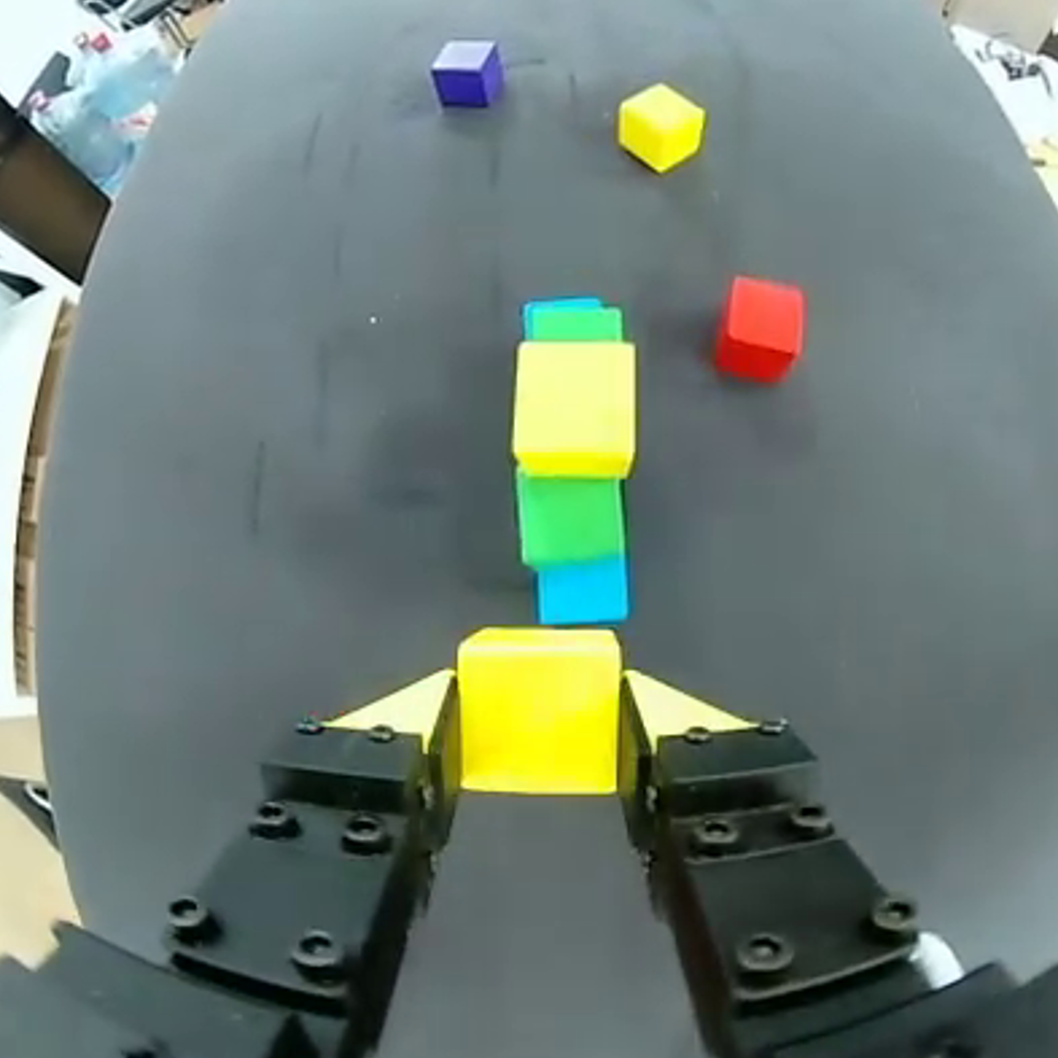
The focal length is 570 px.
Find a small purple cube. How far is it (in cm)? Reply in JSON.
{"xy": [467, 68], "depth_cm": 25.6}
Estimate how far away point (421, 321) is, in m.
0.25
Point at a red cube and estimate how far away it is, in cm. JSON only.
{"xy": [760, 337], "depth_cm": 20.6}
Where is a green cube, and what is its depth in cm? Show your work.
Pixel: (569, 518)
Edges: (518, 519), (623, 519)
Size in pixels = 623 − 518 = 105 px
Real size ≈ 3.1 cm
Depth = focal length × real size ÷ size in pixels = 570 × 3.1 ÷ 105 = 16.8 cm
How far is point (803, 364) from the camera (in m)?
0.23
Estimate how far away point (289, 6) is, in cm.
35.0
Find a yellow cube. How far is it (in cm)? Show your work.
Pixel: (574, 405)
Edges: (573, 343), (573, 477)
Size in pixels = 477 − 343 = 134 px
Real size ≈ 3.6 cm
Depth = focal length × real size ÷ size in pixels = 570 × 3.6 ÷ 134 = 15.3 cm
